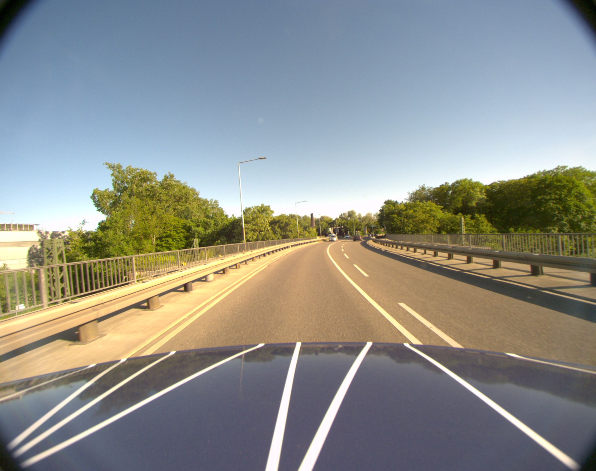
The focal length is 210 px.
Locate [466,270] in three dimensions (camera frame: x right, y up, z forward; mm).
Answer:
(6629, -1289, 8284)

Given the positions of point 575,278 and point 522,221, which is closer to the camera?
point 575,278

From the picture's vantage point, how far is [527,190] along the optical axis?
58903 mm

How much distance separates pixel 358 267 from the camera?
10451mm

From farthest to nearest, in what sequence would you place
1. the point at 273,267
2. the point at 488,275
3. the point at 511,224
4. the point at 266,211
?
1. the point at 511,224
2. the point at 266,211
3. the point at 273,267
4. the point at 488,275

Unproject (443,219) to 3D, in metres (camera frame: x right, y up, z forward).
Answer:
(37.72, 4.73, 54.68)

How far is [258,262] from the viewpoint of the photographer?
12.8 metres

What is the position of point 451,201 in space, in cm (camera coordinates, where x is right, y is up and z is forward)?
(4687, 1135, 6463)

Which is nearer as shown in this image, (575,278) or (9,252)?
(575,278)

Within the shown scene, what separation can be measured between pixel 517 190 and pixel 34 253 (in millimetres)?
150797

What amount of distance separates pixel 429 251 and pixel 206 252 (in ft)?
41.5

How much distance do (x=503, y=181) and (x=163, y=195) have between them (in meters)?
101

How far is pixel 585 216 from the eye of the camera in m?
50.8

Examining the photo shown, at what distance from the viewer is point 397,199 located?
75.6 metres

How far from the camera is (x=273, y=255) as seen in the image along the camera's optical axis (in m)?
17.0

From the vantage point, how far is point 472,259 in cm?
818

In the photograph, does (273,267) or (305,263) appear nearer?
(273,267)

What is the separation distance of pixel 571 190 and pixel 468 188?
19.3 metres

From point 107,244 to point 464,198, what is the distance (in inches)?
3433

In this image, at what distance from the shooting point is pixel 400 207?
5821 centimetres

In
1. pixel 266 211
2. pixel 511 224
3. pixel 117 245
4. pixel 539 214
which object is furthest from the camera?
pixel 511 224

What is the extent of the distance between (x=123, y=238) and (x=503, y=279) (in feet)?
150

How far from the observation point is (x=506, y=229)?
52998 mm
